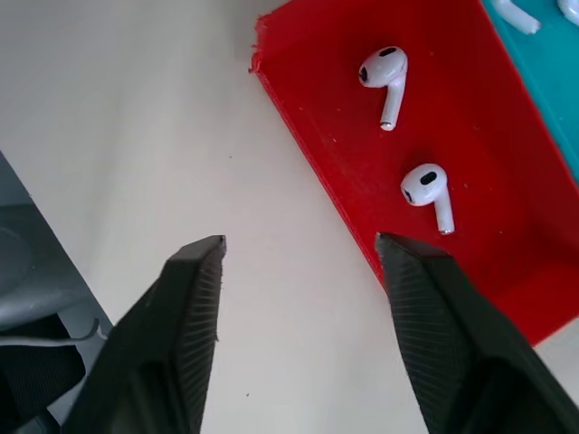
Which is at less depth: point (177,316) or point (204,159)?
point (177,316)

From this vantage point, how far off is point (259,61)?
7.8 in

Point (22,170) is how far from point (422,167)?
9.0 in

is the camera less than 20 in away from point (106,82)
yes

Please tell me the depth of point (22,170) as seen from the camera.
7.9 in

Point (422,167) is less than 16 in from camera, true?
yes

